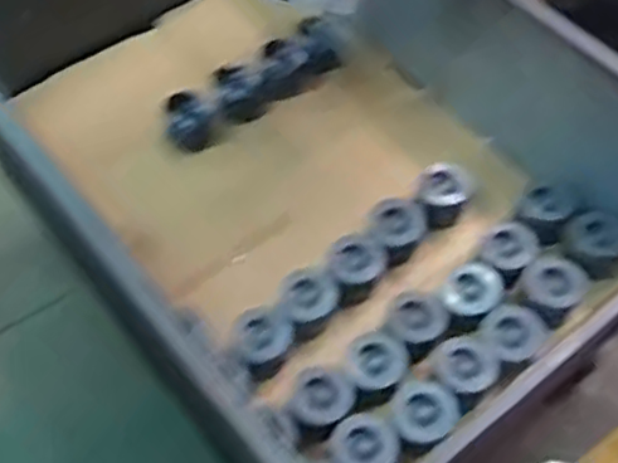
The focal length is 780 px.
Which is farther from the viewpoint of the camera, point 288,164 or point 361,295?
point 288,164

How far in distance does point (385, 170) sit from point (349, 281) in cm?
34.8

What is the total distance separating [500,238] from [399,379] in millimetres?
281

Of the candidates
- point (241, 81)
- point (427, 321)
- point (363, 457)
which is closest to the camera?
point (363, 457)

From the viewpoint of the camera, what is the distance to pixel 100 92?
4.502 ft

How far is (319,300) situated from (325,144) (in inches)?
15.68

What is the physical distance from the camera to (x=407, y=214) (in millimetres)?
1266

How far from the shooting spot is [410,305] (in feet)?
3.855

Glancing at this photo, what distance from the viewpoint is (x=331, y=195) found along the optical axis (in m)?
1.488

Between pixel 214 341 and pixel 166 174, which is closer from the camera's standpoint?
pixel 214 341

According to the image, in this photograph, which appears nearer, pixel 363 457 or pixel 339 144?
pixel 363 457

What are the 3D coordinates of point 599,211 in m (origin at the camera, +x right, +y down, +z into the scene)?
(0.482, -0.032, 1.315)

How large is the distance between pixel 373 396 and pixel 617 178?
0.531 m

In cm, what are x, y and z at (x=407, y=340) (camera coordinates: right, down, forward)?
(14.5, 16.1, 115.5)

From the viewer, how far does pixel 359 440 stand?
42.34 inches

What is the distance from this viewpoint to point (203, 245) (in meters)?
1.373

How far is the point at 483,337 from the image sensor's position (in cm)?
116.8

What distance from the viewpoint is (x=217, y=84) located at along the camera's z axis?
1.437m

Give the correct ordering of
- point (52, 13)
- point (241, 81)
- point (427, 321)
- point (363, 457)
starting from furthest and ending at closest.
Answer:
point (241, 81)
point (52, 13)
point (427, 321)
point (363, 457)

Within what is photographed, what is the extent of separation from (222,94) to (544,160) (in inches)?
23.16

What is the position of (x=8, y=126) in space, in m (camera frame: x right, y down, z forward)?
(-0.425, -0.148, 1.080)

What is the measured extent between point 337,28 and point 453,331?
0.696 metres

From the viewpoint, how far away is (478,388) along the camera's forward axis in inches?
43.62
